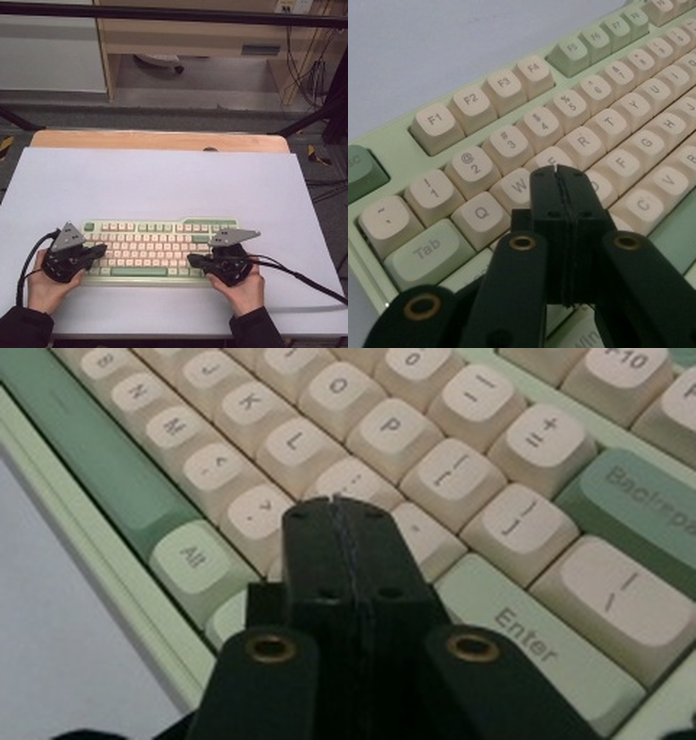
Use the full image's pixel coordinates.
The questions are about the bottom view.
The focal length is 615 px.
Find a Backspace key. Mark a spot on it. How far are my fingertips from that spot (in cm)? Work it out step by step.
Where the fingertips would meet: pixel (326, 544), depth: about 11.2 cm
Backspace key: pixel (669, 522), depth: about 11.9 cm
Ahead = object depth - fingertip depth = 11.9 - 11.2 = 0.7 cm
Right of the fingertips: about 6.7 cm
Down from the fingertips: about -0.4 cm
Straight-line distance = sqrt(ahead^2 + right^2 + down^2) = sqrt(0.7^2 + 6.7^2 + (-0.4)^2) = 6.7 cm
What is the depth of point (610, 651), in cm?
11.5
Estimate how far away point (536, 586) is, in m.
0.12
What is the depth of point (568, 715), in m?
0.06
